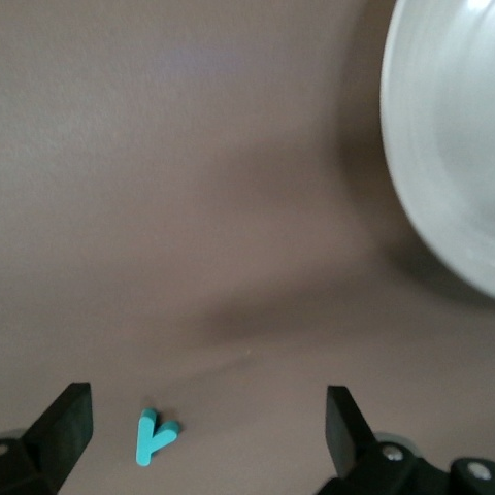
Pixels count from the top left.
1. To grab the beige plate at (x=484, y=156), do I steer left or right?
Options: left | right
right
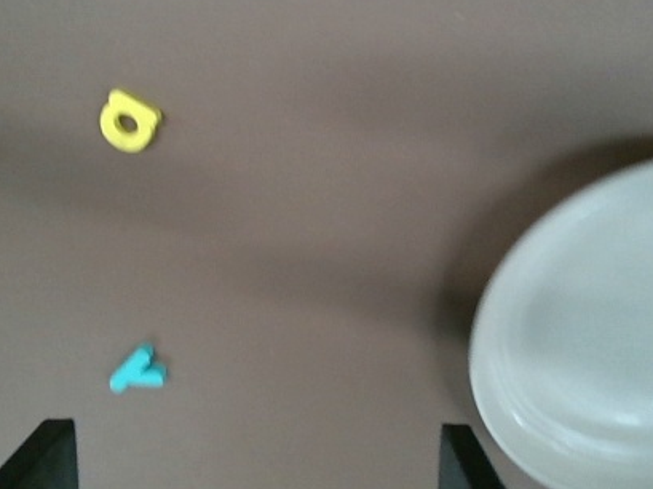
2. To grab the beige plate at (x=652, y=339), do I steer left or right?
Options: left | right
right
